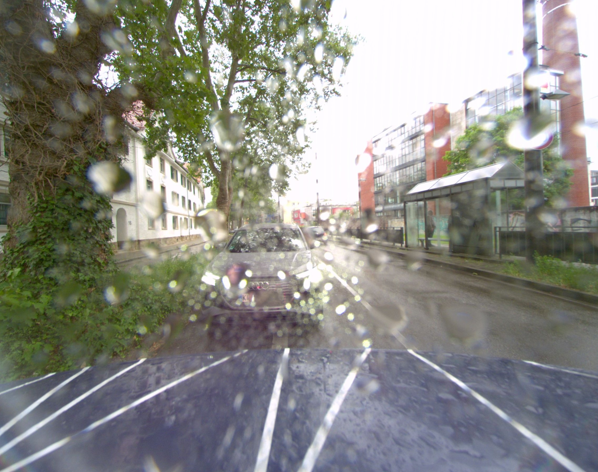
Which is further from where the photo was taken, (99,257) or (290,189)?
(290,189)

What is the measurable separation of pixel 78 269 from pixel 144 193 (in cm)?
2090

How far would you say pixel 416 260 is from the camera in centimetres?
1000

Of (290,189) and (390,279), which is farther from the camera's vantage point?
(290,189)

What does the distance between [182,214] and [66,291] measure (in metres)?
31.3

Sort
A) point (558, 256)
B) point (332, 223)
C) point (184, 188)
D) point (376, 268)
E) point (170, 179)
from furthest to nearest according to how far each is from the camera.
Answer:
point (332, 223)
point (184, 188)
point (170, 179)
point (376, 268)
point (558, 256)

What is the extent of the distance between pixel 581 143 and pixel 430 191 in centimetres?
3434

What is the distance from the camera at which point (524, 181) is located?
23.9 m

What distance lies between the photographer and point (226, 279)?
10.5ft

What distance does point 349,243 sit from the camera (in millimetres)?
19003

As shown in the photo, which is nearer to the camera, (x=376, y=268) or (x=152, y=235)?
(x=376, y=268)

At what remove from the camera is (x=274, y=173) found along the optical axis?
18706 mm

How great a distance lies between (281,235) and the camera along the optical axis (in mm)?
4908

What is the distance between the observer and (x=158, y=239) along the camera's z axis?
22.9 meters

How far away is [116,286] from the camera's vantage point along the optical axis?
352 centimetres

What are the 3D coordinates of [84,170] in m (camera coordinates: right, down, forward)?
(-2.82, -0.85, 2.97)

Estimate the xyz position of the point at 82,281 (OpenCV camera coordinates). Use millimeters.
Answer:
(-2832, 593, 3007)

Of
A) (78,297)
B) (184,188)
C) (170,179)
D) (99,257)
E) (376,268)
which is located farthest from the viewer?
(184,188)

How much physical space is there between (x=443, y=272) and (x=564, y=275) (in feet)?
11.1

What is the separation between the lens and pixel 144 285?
20.5 feet

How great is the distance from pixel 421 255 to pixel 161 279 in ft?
32.8

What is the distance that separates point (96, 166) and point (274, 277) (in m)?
2.97

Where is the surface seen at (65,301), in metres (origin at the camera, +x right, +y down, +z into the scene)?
(-2.76, 0.77, 2.71)
